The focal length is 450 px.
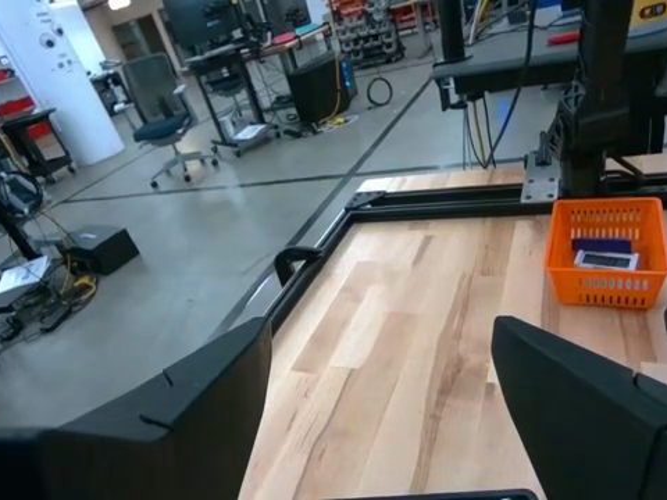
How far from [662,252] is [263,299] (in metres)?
2.066

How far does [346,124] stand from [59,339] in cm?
333.5

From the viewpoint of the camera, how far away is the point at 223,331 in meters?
2.236

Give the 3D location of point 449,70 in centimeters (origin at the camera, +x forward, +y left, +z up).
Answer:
(100.1, -26.0, 40.2)

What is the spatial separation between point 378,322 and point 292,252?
21.8 centimetres

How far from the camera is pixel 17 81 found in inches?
200.62

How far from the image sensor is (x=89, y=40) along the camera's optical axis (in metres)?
5.352

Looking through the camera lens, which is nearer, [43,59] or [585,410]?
[585,410]

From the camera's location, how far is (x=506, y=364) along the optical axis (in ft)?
0.319

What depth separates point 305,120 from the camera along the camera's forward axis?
4898mm

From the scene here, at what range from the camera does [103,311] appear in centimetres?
277.2

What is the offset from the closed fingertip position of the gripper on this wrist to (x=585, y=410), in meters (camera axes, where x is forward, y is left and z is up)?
(-0.038, -0.028, -0.006)

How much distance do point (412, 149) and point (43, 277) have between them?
287.4cm

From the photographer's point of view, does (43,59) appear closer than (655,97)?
No

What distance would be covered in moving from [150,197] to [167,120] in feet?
2.559

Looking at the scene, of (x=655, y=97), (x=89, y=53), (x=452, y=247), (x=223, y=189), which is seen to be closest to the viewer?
(x=452, y=247)

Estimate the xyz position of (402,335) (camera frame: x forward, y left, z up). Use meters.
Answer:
(0.522, -0.080, -0.100)

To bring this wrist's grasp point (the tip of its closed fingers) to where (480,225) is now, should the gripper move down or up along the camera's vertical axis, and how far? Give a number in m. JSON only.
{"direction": "up", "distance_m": 0.057}

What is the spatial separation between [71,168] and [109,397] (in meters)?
4.650

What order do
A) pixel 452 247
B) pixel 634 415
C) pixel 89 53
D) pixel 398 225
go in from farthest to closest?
pixel 89 53
pixel 398 225
pixel 452 247
pixel 634 415

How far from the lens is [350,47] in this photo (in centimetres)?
587.0

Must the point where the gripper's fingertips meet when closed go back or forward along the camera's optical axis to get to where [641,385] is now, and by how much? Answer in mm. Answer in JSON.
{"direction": "back", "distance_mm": 41}

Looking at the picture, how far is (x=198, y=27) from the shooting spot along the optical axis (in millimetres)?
4138

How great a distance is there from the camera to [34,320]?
2.946 meters

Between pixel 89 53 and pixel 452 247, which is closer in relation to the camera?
pixel 452 247

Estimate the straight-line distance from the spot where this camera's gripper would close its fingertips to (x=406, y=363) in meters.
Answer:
0.391

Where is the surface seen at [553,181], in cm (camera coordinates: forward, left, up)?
(67.3, -33.5, 10.4)
